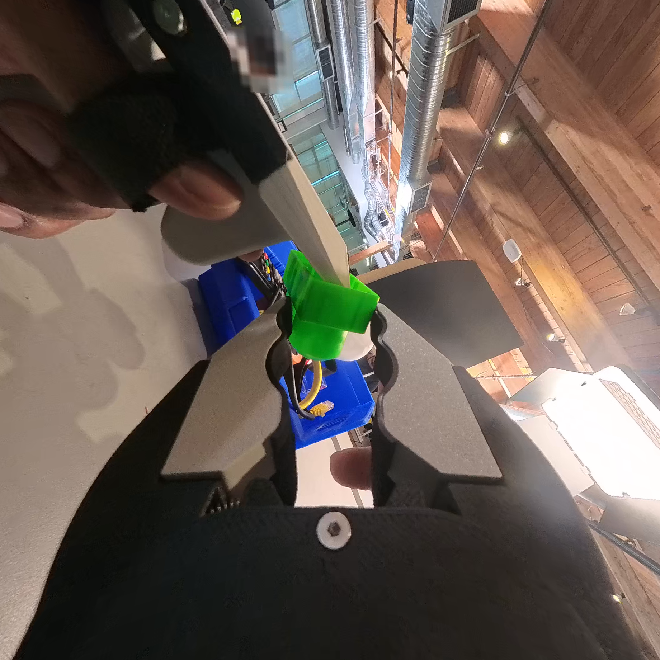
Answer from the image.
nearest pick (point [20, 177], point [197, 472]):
point [197, 472]
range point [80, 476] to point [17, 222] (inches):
4.1
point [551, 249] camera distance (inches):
128.7
